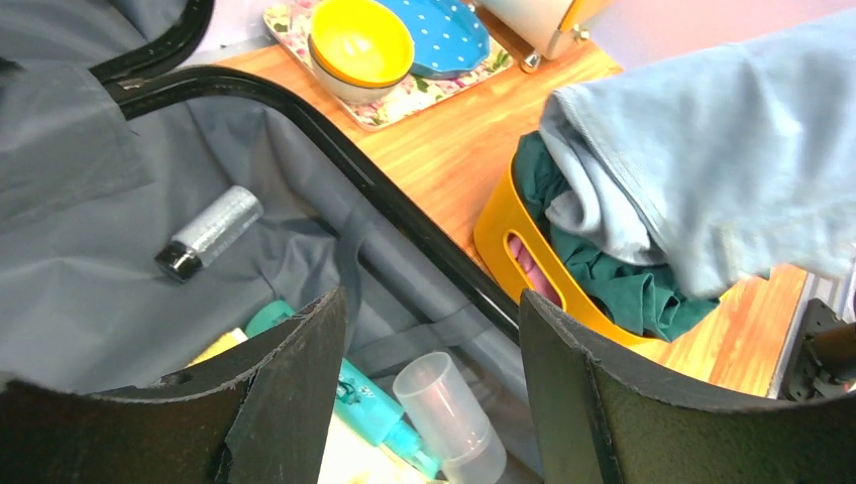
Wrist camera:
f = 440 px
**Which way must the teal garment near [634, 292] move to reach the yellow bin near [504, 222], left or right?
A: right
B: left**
B: left

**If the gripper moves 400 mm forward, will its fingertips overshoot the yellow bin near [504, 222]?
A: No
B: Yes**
B: Yes

